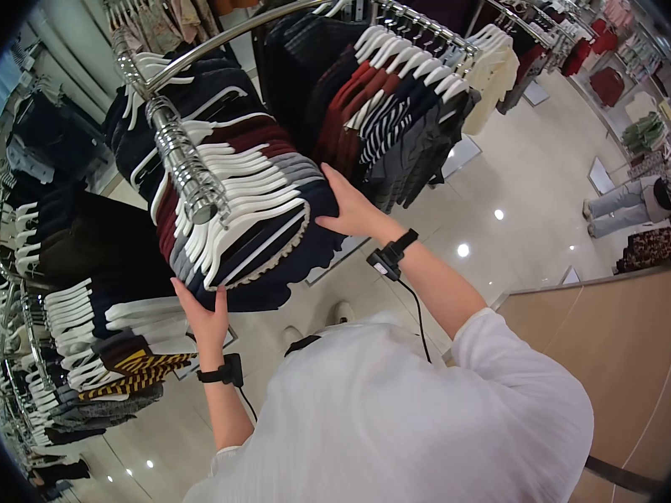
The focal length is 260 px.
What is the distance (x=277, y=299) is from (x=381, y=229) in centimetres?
56.2

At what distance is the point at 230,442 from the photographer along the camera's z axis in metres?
0.340

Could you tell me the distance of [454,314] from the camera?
36.9 cm

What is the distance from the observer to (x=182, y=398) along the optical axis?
1334mm

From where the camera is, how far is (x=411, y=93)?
0.482m

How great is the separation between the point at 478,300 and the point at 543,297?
3.125ft

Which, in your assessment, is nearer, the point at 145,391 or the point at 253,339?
the point at 145,391

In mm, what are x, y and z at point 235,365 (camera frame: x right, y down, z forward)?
(-203, 230, 458)

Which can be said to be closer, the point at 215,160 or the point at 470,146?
the point at 215,160

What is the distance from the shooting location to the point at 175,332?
619 millimetres

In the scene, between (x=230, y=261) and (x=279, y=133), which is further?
(x=279, y=133)

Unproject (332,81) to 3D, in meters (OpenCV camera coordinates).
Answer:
(-0.012, -0.429, 0.552)

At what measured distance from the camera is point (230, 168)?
0.424 metres

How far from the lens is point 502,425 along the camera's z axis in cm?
14.0

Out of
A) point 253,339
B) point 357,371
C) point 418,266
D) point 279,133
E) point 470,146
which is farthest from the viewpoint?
point 470,146

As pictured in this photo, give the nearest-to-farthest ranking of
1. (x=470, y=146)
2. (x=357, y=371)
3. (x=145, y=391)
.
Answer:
(x=357, y=371) < (x=145, y=391) < (x=470, y=146)

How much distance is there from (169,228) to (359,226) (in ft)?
1.265

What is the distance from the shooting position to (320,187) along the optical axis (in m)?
0.496

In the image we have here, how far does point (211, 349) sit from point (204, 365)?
1.57 inches

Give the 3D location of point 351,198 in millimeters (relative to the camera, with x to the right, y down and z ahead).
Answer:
(28, -95, 457)

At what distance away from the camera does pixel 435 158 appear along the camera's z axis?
743 millimetres

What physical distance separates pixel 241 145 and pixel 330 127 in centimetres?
25.9

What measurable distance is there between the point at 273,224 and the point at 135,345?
0.507 metres
